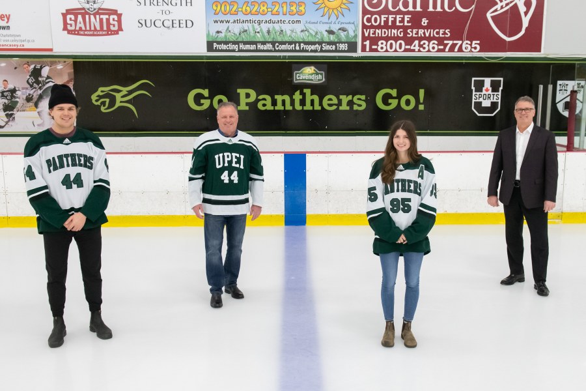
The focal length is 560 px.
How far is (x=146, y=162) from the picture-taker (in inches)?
266

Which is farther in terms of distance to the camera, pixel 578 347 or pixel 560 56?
pixel 560 56

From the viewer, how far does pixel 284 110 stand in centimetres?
894

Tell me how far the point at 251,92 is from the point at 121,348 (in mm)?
6092

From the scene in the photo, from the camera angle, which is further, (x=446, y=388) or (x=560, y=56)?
(x=560, y=56)

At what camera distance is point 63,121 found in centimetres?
318

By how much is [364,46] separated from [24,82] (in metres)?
5.28

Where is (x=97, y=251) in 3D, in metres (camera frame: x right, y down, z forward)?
(-1.18, 0.34, 3.40)

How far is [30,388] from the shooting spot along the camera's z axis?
2861 millimetres

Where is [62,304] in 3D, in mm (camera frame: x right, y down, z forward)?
(-1401, 662, 3420)

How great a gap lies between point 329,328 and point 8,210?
476 centimetres

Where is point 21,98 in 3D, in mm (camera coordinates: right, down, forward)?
(-4197, -1496, 8719)

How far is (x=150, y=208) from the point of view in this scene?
6805 millimetres

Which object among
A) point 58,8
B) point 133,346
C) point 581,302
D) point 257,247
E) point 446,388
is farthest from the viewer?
point 58,8

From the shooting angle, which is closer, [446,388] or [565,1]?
[446,388]

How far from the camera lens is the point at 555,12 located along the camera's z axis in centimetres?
863

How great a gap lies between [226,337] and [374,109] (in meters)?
6.18

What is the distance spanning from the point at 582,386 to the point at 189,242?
13.5 feet

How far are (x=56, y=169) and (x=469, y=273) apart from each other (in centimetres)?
344

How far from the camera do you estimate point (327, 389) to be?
2.85 meters

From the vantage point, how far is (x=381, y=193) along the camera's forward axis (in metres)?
3.15

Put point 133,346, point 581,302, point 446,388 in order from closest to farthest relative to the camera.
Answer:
point 446,388, point 133,346, point 581,302

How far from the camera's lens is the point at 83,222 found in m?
3.19
